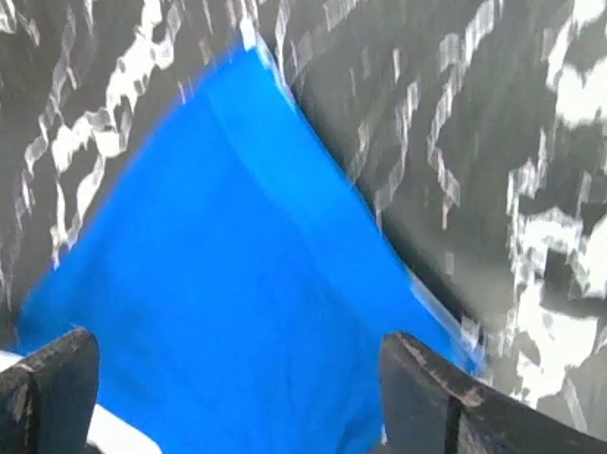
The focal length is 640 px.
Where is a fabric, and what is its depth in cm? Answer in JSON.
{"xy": [234, 281], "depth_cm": 28.9}
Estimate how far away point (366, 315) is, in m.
0.26
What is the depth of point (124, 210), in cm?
30.8
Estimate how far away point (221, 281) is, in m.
0.29
